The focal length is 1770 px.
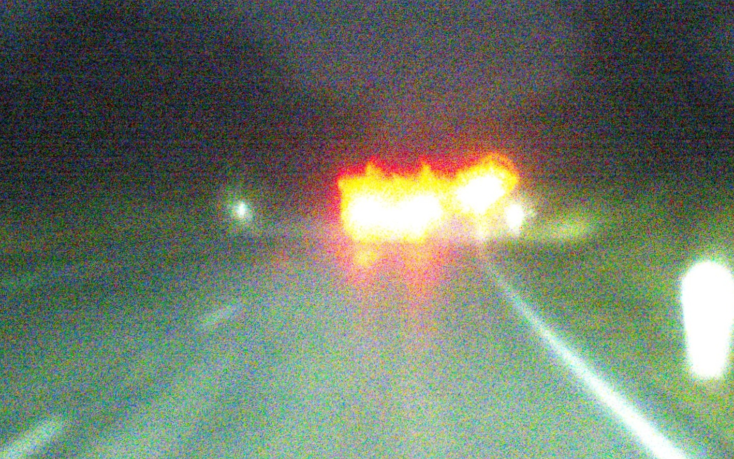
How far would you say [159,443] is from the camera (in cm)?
1046

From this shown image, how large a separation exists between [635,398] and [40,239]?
101 ft

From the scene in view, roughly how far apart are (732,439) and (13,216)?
1317 inches

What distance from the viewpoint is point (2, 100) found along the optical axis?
50635mm

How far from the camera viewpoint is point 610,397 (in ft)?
43.5

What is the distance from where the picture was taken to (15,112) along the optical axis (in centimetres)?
5257

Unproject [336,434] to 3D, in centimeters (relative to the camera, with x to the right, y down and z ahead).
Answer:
(-19, 126, 1096)

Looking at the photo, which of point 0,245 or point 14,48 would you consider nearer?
point 0,245

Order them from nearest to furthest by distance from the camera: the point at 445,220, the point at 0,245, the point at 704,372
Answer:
the point at 704,372, the point at 0,245, the point at 445,220

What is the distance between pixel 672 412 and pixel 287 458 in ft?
10.8

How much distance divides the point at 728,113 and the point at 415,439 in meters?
48.9

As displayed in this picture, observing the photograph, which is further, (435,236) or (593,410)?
(435,236)

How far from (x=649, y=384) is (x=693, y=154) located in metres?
45.9

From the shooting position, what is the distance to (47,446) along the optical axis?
10258mm

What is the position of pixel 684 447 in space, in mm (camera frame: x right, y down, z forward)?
(1868, 1277, 10436)

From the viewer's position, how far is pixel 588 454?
10.4 metres

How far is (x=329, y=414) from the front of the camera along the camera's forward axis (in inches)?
464

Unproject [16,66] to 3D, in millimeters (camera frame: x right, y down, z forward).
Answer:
(-10531, -4873, 53438)

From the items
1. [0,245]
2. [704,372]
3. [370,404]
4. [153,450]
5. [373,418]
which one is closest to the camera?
[153,450]

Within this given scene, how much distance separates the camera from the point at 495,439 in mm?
10636

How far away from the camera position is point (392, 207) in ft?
141

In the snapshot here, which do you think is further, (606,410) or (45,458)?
(606,410)

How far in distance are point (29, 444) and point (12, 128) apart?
134ft
